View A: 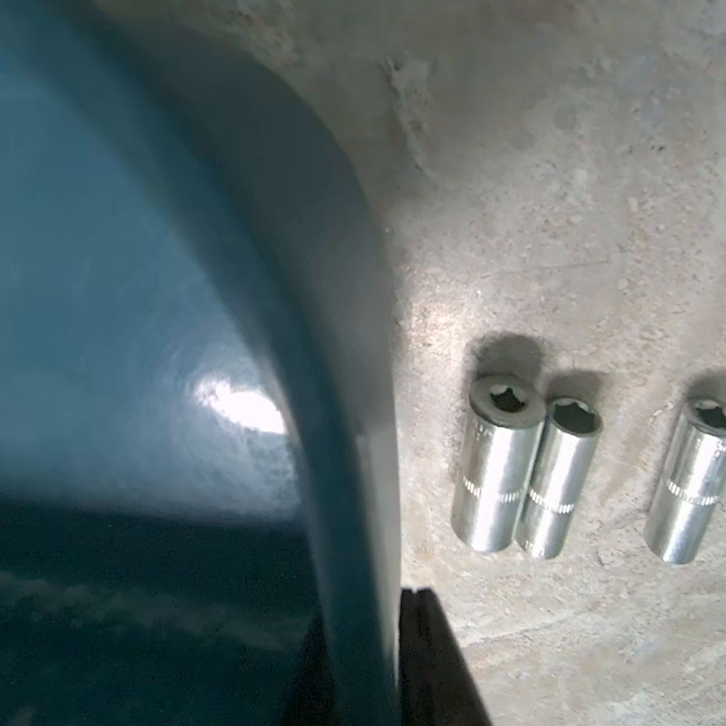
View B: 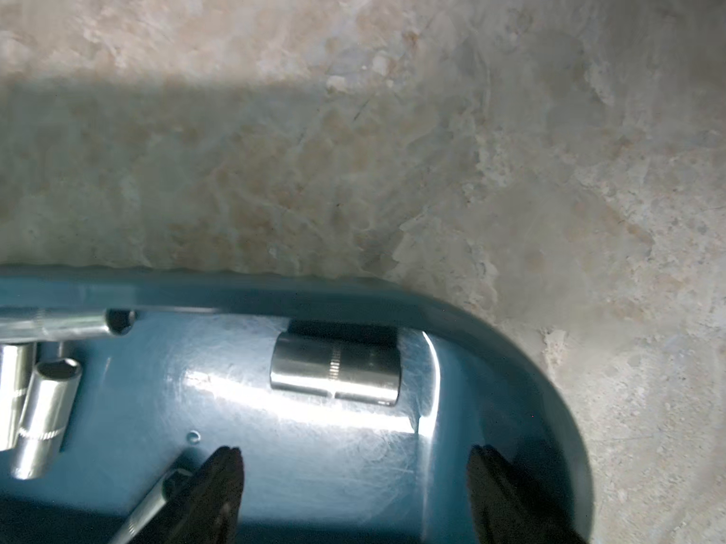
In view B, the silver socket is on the left.
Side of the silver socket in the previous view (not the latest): right.
